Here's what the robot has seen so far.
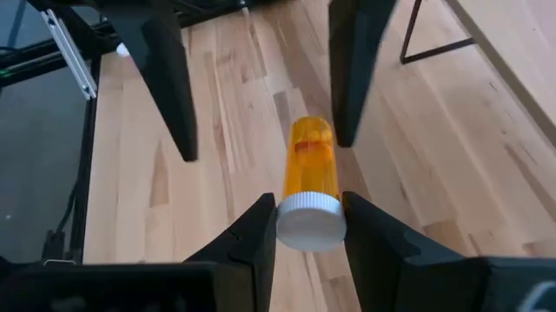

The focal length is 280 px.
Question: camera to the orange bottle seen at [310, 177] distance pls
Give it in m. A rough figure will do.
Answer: 0.10 m.

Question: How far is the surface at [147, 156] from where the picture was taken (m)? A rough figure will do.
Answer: 0.44 m.

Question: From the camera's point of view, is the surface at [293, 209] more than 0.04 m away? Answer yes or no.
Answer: Yes.

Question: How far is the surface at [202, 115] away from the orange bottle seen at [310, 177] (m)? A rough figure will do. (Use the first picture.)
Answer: 0.38 m.

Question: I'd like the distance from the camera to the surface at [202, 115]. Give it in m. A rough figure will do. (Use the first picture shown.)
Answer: 0.45 m.

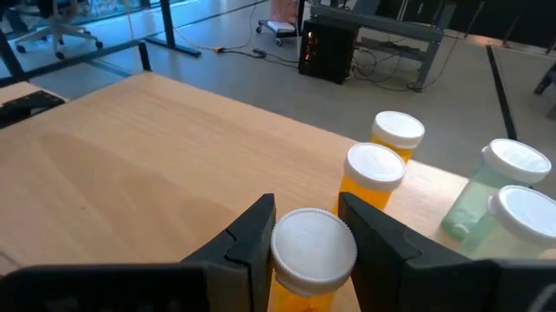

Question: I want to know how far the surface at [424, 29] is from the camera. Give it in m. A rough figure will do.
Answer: 2.42 m.

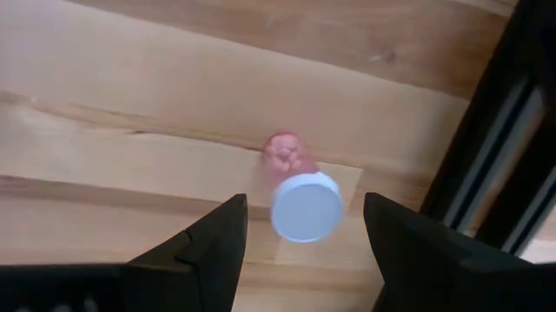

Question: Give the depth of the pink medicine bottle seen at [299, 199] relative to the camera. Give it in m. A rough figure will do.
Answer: 0.10 m.

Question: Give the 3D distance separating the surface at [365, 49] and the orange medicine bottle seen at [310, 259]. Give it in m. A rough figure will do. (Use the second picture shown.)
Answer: 3.28 m.

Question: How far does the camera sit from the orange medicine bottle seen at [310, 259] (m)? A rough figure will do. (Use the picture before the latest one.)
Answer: 0.08 m.

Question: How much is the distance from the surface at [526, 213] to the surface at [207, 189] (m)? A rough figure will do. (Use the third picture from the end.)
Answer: 0.39 m.

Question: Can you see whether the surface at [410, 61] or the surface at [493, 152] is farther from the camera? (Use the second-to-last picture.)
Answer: The surface at [410, 61].

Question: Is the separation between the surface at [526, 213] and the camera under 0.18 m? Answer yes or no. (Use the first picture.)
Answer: No.

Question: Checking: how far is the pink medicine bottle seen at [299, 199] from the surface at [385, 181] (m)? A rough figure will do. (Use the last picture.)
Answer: 0.10 m.

